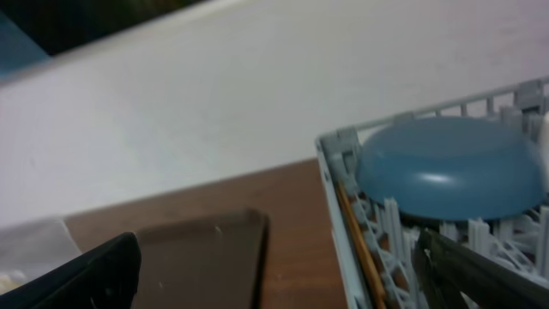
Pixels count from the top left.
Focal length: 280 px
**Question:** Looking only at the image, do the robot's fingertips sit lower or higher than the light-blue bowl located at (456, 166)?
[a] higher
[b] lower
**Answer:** [b]

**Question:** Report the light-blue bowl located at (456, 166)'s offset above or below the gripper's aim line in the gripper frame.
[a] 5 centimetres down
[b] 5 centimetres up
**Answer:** [a]

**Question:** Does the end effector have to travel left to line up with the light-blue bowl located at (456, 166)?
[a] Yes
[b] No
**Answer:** [b]

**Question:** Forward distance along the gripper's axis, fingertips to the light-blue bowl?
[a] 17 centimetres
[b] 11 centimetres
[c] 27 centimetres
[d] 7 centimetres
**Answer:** [a]

